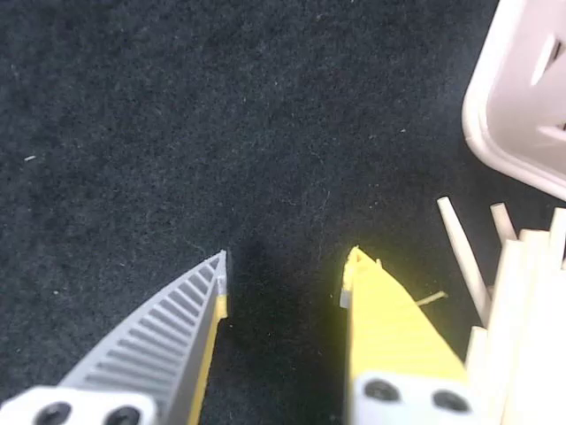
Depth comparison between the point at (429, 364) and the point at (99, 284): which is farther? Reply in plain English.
The point at (99, 284).
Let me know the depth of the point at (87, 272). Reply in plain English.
That's 12.9 cm.
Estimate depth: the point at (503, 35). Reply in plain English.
Roughly 13.4 cm.
